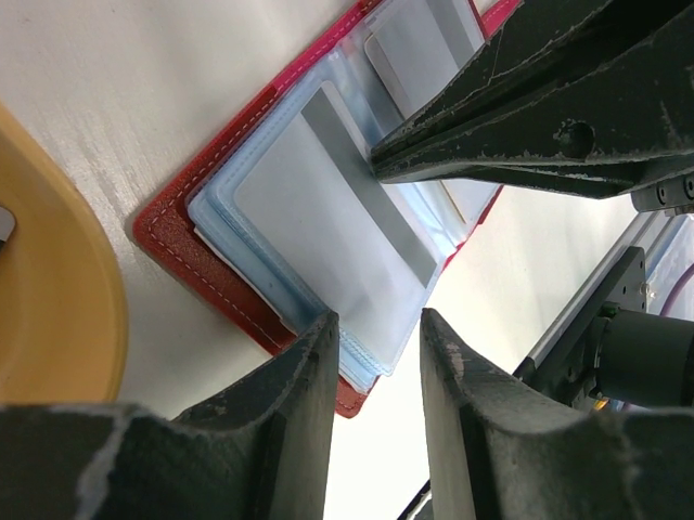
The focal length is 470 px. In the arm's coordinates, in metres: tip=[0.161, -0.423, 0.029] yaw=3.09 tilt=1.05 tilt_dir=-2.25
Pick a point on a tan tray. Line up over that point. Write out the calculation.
Tan tray: pixel (36, 349)
Going straight down, the gripper lands at: (352, 314)
Gap right in the image: about -0.087 m
Gap up in the image: about 0.008 m, ignoring height (the point only appears below the landing spot because of the viewpoint)
Image right, in the arm's axes = (cos(yaw), sin(yaw)) = (cos(3.09), sin(3.09)) = (-0.999, 0.052)
Image up, in the arm's axes = (-sin(yaw), cos(yaw)) = (-0.052, -0.999)
Move = gap right * image right + gap up * image up = -0.087 * (-0.999, 0.052) + 0.008 * (-0.052, -0.999) = (0.086, -0.013) m
Goal = tip + move = (0.161, -0.423) + (0.086, -0.013) = (0.247, -0.436) m
Length of the move = sqrt(0.086^2 + (-0.013)^2) = 0.087 m
Lined up before the move (within 0.02 m)? 0.087 >= 0.02, so no
